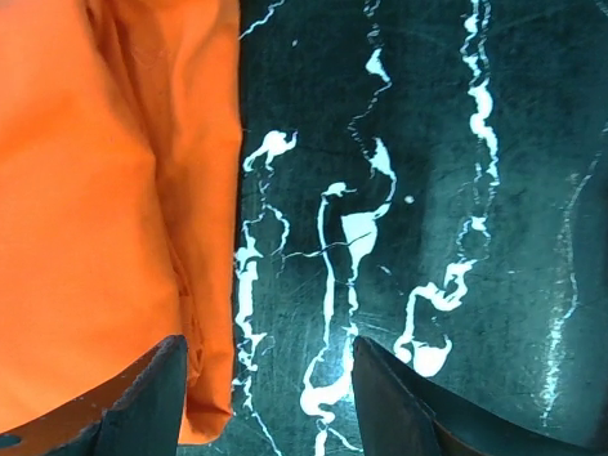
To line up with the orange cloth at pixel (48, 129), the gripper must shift left.
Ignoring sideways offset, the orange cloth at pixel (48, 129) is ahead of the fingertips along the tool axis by 7 cm.
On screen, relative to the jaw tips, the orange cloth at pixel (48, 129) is higher.
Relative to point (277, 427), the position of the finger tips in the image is higher.
